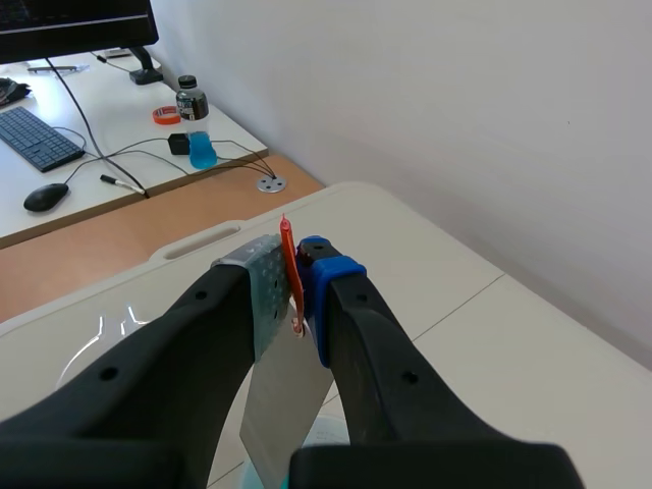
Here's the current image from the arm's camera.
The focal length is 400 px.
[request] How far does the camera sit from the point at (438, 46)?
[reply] Depth: 587 millimeters.
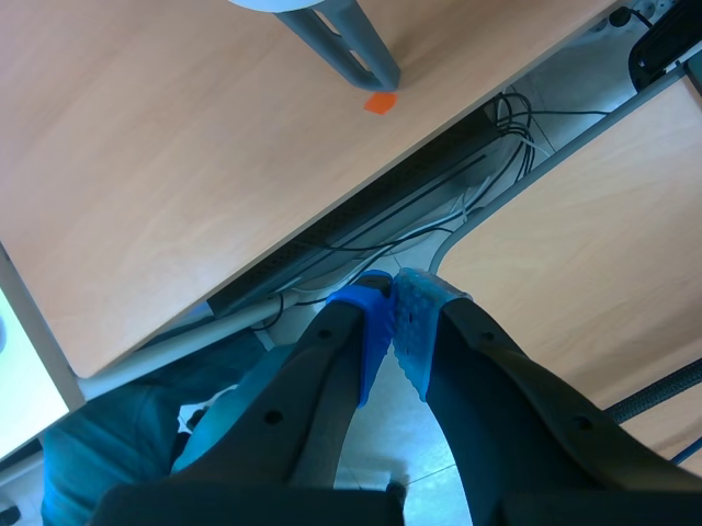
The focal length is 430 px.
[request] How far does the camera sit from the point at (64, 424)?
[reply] Depth: 794 millimeters.
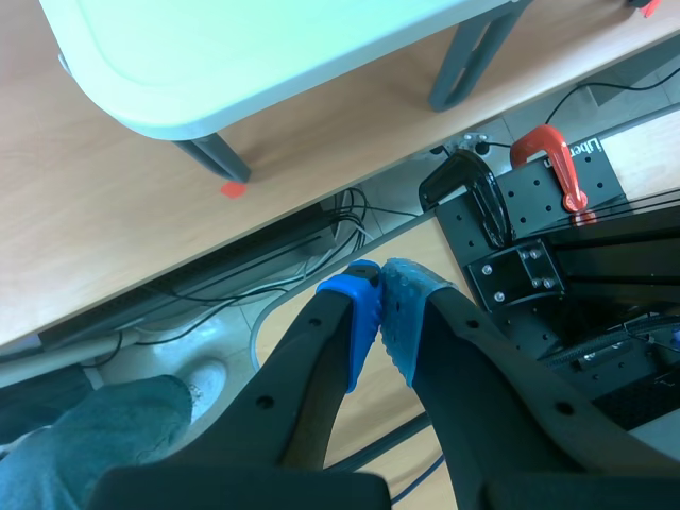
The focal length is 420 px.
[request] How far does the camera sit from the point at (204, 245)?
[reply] Depth: 456 millimeters.
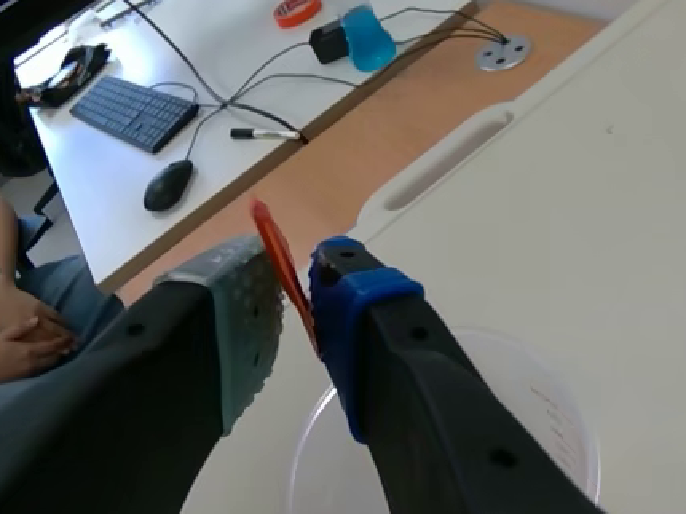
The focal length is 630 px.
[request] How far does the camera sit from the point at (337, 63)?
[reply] Depth: 974 millimeters.
